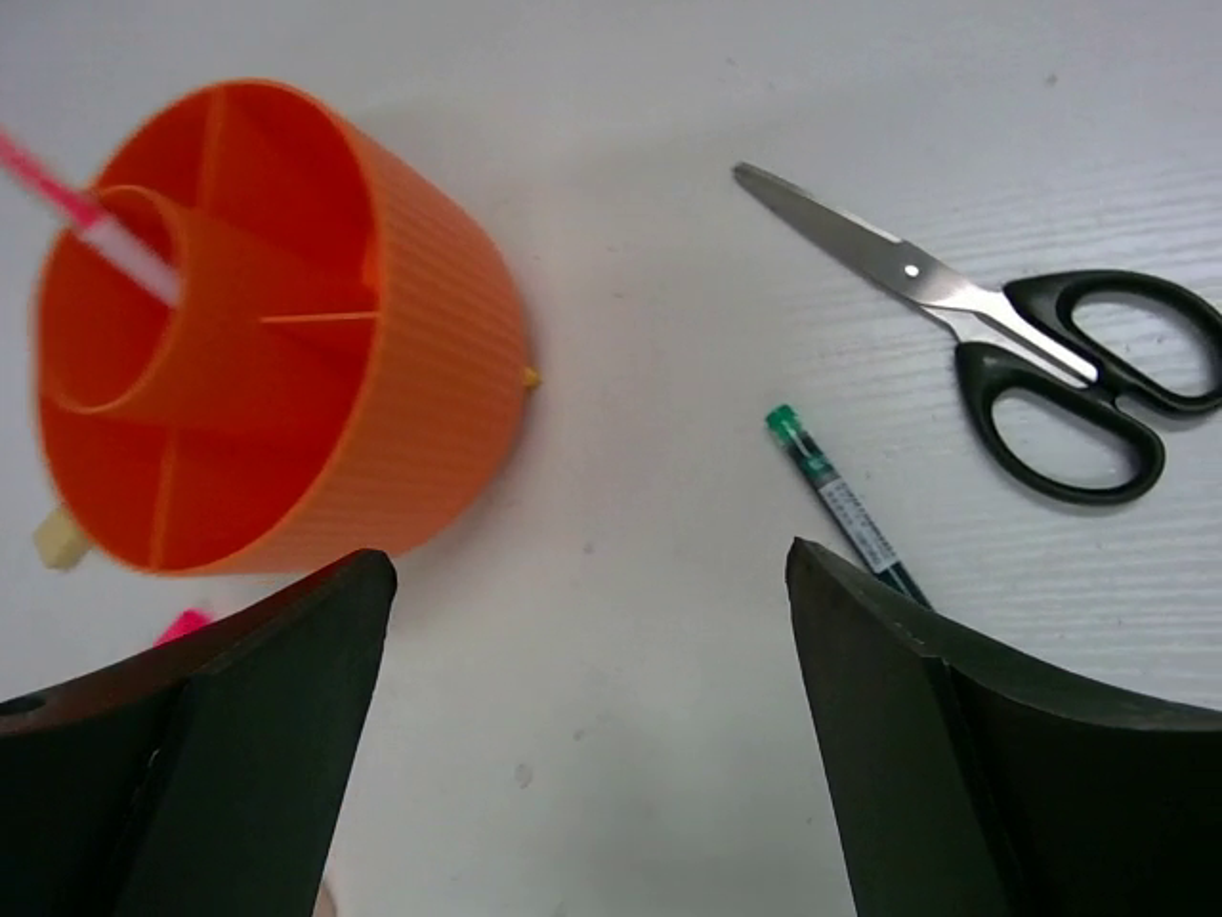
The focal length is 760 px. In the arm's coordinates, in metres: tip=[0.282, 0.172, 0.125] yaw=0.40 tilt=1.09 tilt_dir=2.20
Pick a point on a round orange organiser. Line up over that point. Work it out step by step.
Round orange organiser: pixel (319, 402)
Spot straight below the gripper: (733, 572)
Error right in the image ~ -0.110 m
Error up in the image ~ 0.053 m
Image right, in the arm's axes = (cos(yaw), sin(yaw)) = (cos(0.40), sin(0.40)) = (0.921, 0.389)
Image up, in the arm's axes = (-sin(yaw), cos(yaw)) = (-0.389, 0.921)
Move = error right * image right + error up * image up = -0.110 * (0.921, 0.389) + 0.053 * (-0.389, 0.921) = (-0.122, 0.006) m
New position = tip + move = (0.282, 0.172) + (-0.122, 0.006) = (0.160, 0.178) m
Distance to move = sqrt((-0.122)**2 + 0.006**2) = 0.122 m
Lined up to begin with (within 0.02 m)? 0.122 >= 0.02, so no
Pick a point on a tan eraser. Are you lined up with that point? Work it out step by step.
Tan eraser: pixel (62, 543)
Spot straight below the gripper: (733, 572)
Error right in the image ~ -0.328 m
Error up in the image ~ 0.020 m
Image right, in the arm's axes = (cos(yaw), sin(yaw)) = (cos(0.40), sin(0.40)) = (0.921, 0.389)
Image up, in the arm's axes = (-sin(yaw), cos(yaw)) = (-0.389, 0.921)
Move = error right * image right + error up * image up = -0.328 * (0.921, 0.389) + 0.020 * (-0.389, 0.921) = (-0.310, -0.109) m
New position = tip + move = (0.282, 0.172) + (-0.310, -0.109) = (-0.028, 0.063) m
Distance to move = sqrt((-0.310)**2 + (-0.109)**2) = 0.329 m
Lined up (within 0.02 m)? 0.329 >= 0.02, so no
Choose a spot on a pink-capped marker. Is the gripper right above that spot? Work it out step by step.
Pink-capped marker: pixel (96, 228)
Spot straight below the gripper: (733, 572)
Error right in the image ~ -0.134 m
Error up in the image ~ 0.090 m
Image right, in the arm's axes = (cos(yaw), sin(yaw)) = (cos(0.40), sin(0.40)) = (0.921, 0.389)
Image up, in the arm's axes = (-sin(yaw), cos(yaw)) = (-0.389, 0.921)
Move = error right * image right + error up * image up = -0.134 * (0.921, 0.389) + 0.090 * (-0.389, 0.921) = (-0.158, 0.031) m
New position = tip + move = (0.282, 0.172) + (-0.158, 0.031) = (0.124, 0.203) m
Distance to move = sqrt((-0.158)**2 + 0.031**2) = 0.161 m
Lined up (within 0.02 m)? 0.161 >= 0.02, so no
